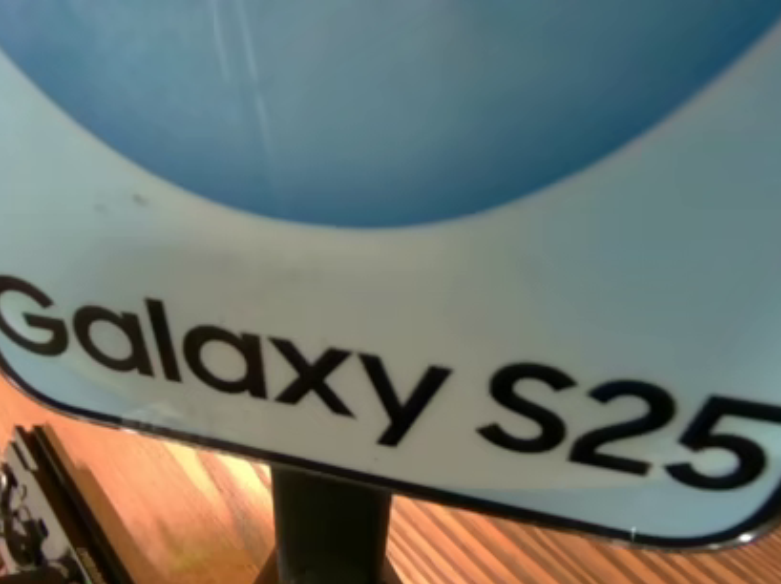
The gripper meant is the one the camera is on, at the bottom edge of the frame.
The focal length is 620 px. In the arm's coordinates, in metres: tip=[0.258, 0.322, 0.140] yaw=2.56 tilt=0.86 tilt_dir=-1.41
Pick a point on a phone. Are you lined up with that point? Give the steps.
Phone: pixel (491, 256)
Where the gripper would land if it went straight down: (594, 503)
Error right in the picture ≈ 0.047 m (measured in the arm's xy plane; from this camera angle, the point appears left of the landing spot)
Error up in the picture ≈ 0.031 m
Picture right, in the arm's axes = (cos(yaw), sin(yaw)) = (cos(2.56), sin(2.56)) = (-0.836, 0.549)
Picture up, in the arm's axes = (-sin(yaw), cos(yaw)) = (-0.549, -0.836)
Move = error right × picture right + error up × picture up = 0.047 × (-0.836, 0.549) + 0.031 × (-0.549, -0.836) = (-0.056, 0.000) m
New position = tip + move = (0.258, 0.322) + (-0.056, 0.000) = (0.202, 0.322) m
Distance to move = √((-0.056)² + 0.000²) = 0.056 m
Lined up (within 0.02 m)? 0.056 ≥ 0.02, so no
